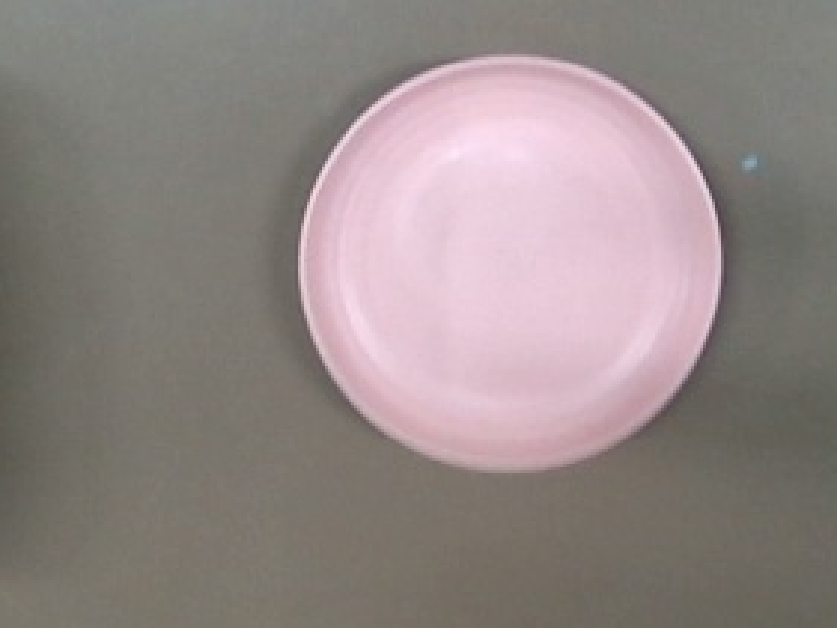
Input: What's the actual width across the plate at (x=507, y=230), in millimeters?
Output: About 199 millimetres.
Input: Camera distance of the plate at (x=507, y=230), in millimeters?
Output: About 562 millimetres.
